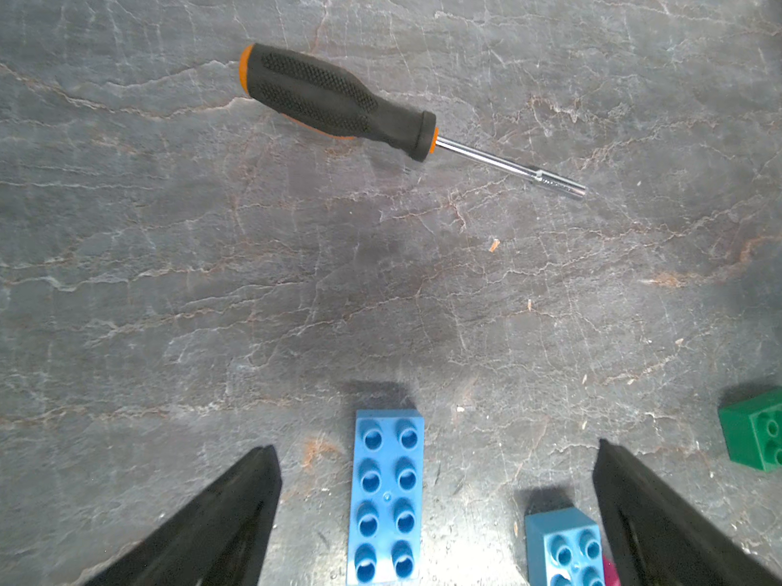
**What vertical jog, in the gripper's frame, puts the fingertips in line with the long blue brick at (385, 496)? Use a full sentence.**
In the end effector's frame, the vertical correction needed to align with the long blue brick at (385, 496) is 0.05 m down.

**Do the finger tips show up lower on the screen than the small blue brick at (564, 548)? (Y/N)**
N.

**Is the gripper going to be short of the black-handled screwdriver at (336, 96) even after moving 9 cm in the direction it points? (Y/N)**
Y

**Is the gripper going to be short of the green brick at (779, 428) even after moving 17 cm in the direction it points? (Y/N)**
N

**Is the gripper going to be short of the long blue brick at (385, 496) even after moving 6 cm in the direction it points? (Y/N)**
N

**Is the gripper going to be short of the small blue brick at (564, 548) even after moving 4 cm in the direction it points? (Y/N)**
N

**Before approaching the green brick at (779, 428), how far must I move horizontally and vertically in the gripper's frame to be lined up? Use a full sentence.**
In the gripper frame, pointing the fingers straight at the green brick at (779, 428) calls for a shift of 0.21 m right and 0.07 m down.

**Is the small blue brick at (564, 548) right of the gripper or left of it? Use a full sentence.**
To bring the tool in line with the small blue brick at (564, 548), nudge it right.

